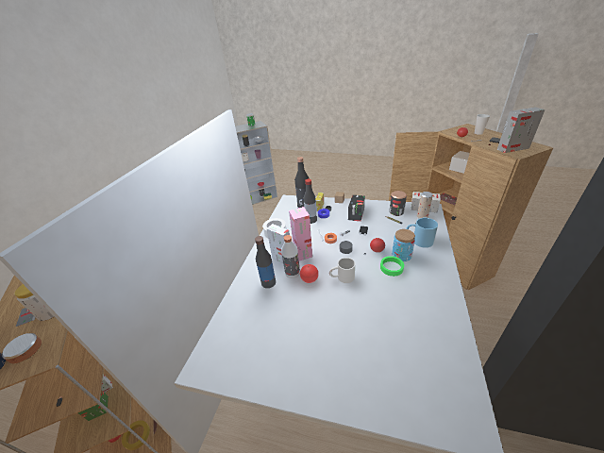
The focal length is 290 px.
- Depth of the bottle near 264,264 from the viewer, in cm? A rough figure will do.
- 106 cm
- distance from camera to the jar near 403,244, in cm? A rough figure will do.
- 114 cm
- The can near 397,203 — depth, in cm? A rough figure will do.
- 141 cm
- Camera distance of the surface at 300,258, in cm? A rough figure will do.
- 124 cm
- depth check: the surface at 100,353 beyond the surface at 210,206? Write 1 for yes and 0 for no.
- 0
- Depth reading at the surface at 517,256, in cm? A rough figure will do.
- 236 cm
